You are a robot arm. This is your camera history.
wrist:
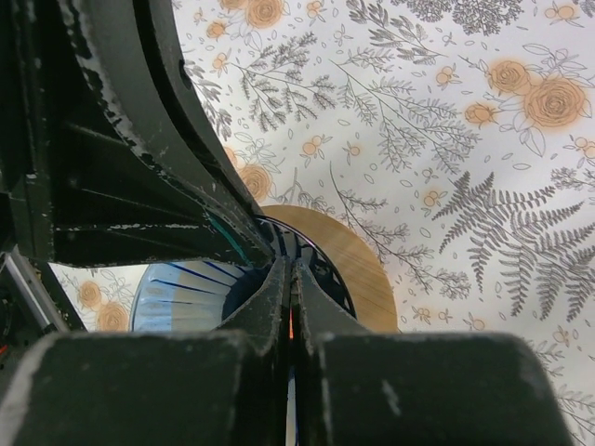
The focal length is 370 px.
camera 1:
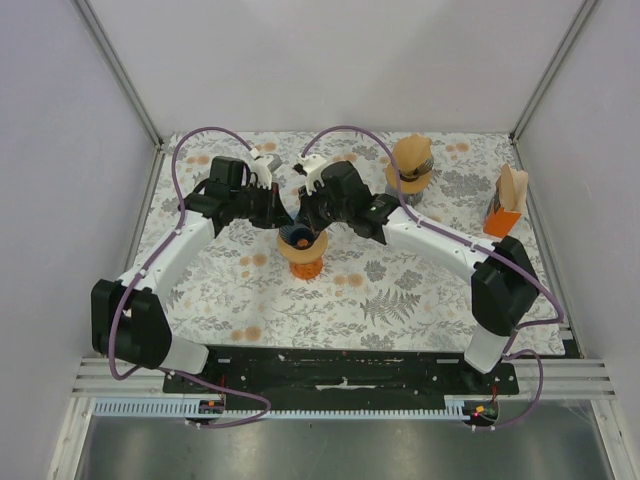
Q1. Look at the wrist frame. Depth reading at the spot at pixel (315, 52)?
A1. 34.9 cm.

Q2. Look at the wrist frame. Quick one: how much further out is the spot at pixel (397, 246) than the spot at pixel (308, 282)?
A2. 19.4 cm.

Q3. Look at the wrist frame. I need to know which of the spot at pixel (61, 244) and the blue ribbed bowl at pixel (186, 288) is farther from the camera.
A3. The blue ribbed bowl at pixel (186, 288).

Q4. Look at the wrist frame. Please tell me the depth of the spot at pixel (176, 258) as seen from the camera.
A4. 14.2 cm.

